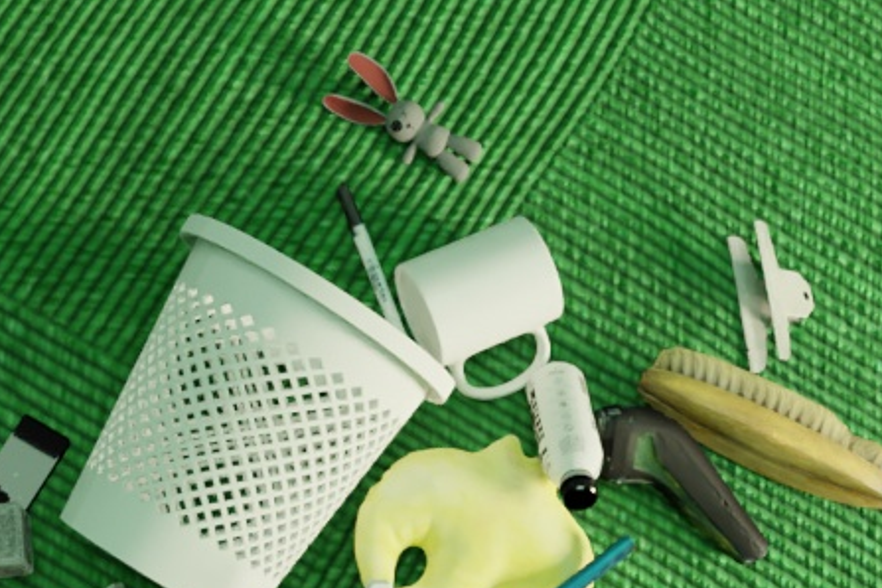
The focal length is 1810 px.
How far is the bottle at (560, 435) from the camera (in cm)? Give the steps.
Opposite edges: (549, 360), (584, 509)
Physical size ≈ 10.1 cm
Apparent size = √((584 - 549)² + (509 - 360)²) = 153 px
Depth = focal length × physical size / apparent size = 1810 × 10.1 / 153 = 119.5 cm
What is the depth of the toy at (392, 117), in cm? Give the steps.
Opposite edges: (330, 94), (466, 179)
Physical size ≈ 11.1 cm
Apparent size = √((466 - 330)² + (179 - 94)²) = 160 px
Depth = focal length × physical size / apparent size = 1810 × 11.1 / 160 = 125.6 cm
